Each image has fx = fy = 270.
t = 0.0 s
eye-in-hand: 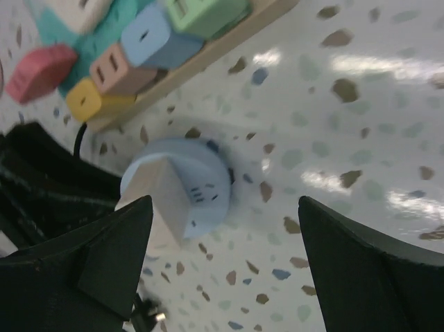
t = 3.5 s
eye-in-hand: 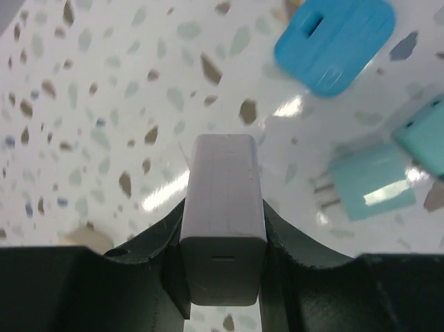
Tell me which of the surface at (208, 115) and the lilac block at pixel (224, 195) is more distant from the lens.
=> It would be the surface at (208, 115).
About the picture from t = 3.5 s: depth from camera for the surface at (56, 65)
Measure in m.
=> About 0.260m from the camera.
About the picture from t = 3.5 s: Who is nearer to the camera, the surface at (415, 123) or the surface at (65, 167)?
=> The surface at (415, 123) is nearer.
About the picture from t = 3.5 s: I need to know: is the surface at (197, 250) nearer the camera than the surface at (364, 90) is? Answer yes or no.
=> Yes
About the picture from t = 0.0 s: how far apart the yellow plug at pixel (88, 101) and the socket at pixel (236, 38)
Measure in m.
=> 0.135m or so.
